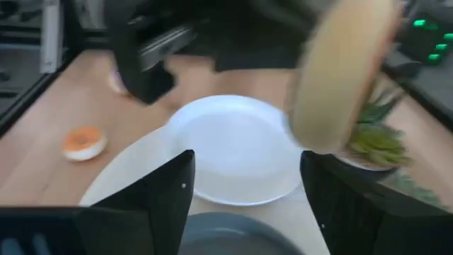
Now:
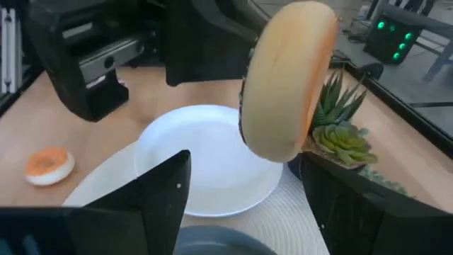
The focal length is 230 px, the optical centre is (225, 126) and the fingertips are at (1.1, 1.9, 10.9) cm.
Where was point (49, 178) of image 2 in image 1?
[83, 154]
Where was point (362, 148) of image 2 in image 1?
[396, 150]
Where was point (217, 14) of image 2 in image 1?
[270, 3]
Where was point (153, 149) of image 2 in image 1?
[180, 134]
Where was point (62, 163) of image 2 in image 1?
[95, 141]
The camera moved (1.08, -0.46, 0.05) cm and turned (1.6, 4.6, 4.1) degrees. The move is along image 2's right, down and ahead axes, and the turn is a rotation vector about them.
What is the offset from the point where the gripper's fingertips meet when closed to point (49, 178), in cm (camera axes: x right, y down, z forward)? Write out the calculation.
In image 1: (83, 154)
Lens distortion: small
Corrected for the turn = (83, 154) rotated by (-1.6, -4.6, -4.1) degrees = (58, 174)
Disparity in x = 58 - 49 = 9 px, too small to triangulate
Estimated depth ~ 26.0 cm
Right of the camera ~ -20.2 cm
Down from the camera ~ 5.9 cm
From the fingertips = (right, down, depth) - fingertips = (-20.2, 5.9, 26.0) - (1.1, 1.9, 10.9) = (-21.3, 4.0, 15.1) cm
If I closed now, would that point be between the fingertips? no
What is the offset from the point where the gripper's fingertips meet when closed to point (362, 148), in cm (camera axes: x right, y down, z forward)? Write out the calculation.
In image 1: (396, 150)
Lens distortion: small
Corrected for the turn = (396, 150) rotated by (-1.6, -4.6, -4.1) degrees = (371, 144)
Disparity in x = 371 - 362 = 9 px, too small to triangulate
Estimated depth ~ 25.9 cm
Right of the camera = (x - centre x) * depth / focal length = (362 - 225) * 25.9 / 230 = 15.4 cm
Down from the camera = (y - centre y) * depth / focal length = (148 - 126) * 25.9 / 230 = 2.5 cm
From the fingertips = (right, down, depth) - fingertips = (15.4, 2.5, 25.9) - (1.1, 1.9, 10.9) = (14.3, 0.6, 15.0) cm
If I closed now, would that point be between the fingertips? no
